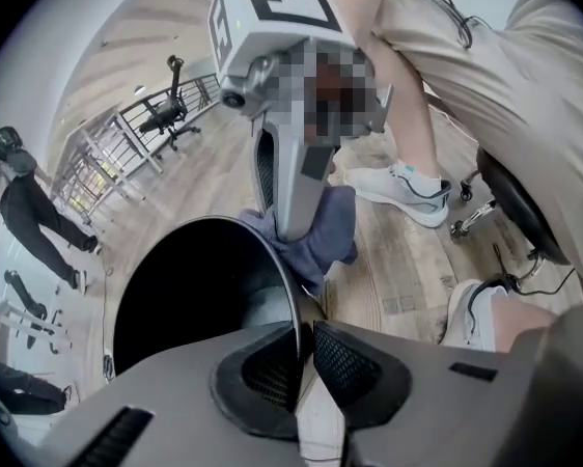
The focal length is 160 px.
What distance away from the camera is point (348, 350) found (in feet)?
0.208

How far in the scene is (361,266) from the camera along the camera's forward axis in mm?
321

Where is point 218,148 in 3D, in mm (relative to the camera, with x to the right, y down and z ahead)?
(-520, -597, 1001)

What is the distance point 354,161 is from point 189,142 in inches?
72.35

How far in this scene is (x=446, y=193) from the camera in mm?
252

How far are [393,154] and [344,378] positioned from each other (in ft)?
2.341

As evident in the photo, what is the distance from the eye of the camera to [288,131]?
3.43 inches

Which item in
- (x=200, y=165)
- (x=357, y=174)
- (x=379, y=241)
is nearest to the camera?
(x=379, y=241)

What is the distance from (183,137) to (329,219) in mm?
2781

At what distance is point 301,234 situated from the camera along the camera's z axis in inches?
4.86

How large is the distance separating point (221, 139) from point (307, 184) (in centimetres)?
137.7

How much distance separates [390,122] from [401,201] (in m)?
0.191

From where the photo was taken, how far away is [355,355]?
0.191ft

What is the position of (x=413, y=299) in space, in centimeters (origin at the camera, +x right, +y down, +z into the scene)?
(24.8, 13.3, 24.9)

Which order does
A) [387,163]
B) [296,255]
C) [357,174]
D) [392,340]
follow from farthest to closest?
[387,163] > [357,174] > [296,255] > [392,340]

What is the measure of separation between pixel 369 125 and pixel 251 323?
249 millimetres

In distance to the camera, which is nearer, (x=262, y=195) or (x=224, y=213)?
(x=262, y=195)

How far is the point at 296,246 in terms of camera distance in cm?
12.9

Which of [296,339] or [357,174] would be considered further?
[357,174]

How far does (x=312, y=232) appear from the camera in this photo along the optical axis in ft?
0.450

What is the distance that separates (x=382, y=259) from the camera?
314 mm

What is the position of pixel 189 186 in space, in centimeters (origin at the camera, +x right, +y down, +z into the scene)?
(-57.1, -26.7, 79.2)

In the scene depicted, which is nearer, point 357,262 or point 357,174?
point 357,262
